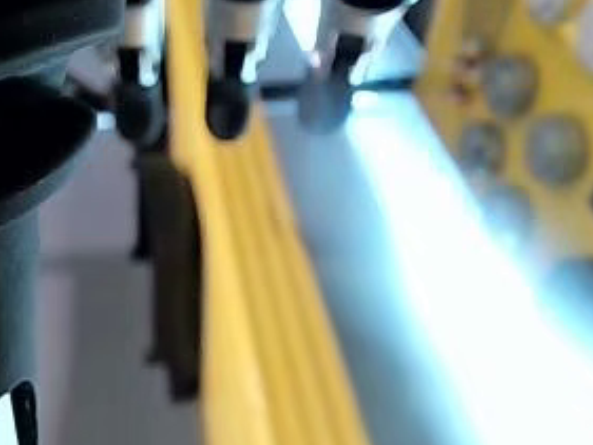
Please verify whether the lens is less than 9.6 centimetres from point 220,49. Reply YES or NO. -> NO
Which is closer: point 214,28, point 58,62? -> Point 58,62 is closer.
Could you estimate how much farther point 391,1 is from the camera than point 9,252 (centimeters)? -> That's about 7.8 centimetres.
